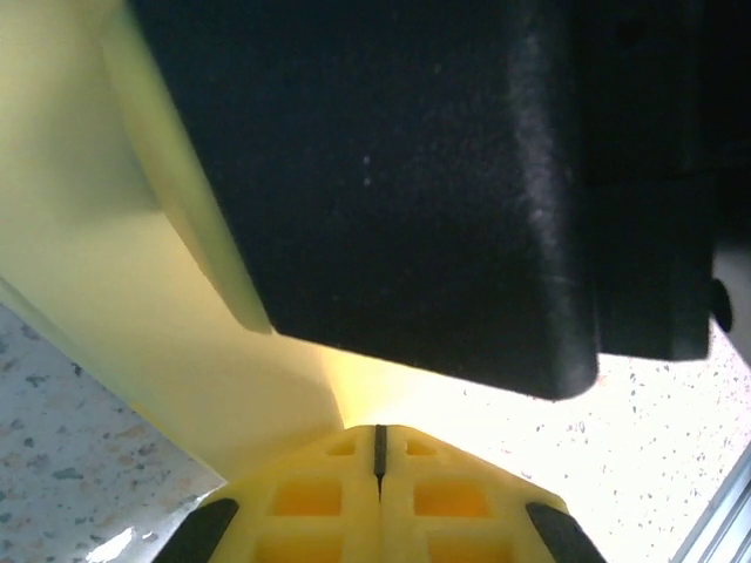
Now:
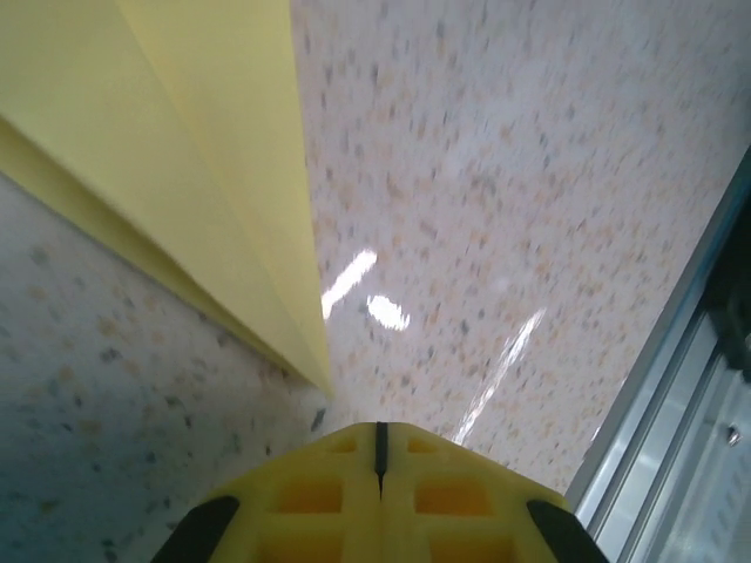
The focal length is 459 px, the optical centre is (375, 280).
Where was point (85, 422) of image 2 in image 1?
out of view
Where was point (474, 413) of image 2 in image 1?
out of view
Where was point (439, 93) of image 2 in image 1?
hidden
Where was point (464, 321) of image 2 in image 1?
hidden
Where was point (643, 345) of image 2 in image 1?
[689, 531]
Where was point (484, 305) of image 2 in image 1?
hidden
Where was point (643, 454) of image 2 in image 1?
out of view
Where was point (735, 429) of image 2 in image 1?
out of view
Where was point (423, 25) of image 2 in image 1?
hidden
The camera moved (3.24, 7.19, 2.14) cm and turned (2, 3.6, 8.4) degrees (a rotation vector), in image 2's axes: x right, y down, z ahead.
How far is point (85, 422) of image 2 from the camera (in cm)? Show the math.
Same point in image 1: out of view, so can't triangulate
Estimated depth ≈ 8.0 cm
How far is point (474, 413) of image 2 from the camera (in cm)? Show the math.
Same point in image 1: out of view, so can't triangulate
Estimated depth ≈ 13.3 cm
